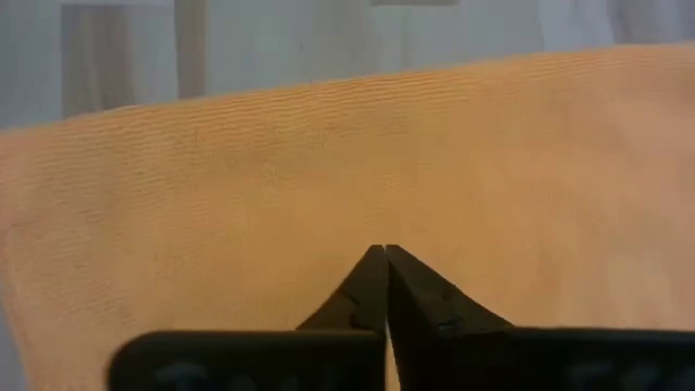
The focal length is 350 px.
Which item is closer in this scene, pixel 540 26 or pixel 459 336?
pixel 459 336

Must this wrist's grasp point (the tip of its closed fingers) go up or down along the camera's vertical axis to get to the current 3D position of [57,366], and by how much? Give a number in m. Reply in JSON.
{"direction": "down", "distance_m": 0.040}

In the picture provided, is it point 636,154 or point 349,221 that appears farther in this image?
point 636,154

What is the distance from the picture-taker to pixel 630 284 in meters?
0.165

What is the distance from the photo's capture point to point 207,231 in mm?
136

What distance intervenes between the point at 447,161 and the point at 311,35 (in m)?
0.086

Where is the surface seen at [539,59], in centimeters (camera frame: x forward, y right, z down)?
(17.5, 9.5, -6.9)

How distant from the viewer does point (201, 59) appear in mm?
153

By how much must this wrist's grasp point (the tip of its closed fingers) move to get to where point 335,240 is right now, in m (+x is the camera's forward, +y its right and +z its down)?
(0.036, -0.016, 0.000)

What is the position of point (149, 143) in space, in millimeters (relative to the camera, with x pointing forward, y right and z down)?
(135, -77, -20)

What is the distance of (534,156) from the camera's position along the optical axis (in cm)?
17.0

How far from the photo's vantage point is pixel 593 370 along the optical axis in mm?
35

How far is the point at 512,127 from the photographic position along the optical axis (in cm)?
16.8

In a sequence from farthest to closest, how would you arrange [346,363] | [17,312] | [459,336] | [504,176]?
[504,176] > [17,312] > [459,336] > [346,363]

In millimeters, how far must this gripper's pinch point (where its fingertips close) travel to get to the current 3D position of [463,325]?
50

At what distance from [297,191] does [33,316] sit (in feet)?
0.332

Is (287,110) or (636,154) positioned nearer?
(287,110)

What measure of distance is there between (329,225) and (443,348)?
9.3cm

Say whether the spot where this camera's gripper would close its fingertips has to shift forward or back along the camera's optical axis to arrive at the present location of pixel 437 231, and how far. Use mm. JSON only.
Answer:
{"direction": "forward", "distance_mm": 46}

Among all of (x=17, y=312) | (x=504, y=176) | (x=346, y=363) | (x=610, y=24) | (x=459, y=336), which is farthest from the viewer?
(x=610, y=24)

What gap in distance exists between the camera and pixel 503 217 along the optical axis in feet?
0.535

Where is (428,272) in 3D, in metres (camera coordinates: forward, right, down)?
(0.085, 0.019, 0.018)

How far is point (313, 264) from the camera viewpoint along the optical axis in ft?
0.466

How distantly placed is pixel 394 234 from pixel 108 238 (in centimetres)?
11.1

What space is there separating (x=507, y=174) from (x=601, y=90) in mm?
70

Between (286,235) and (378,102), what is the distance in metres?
0.070

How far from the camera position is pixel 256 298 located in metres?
0.136
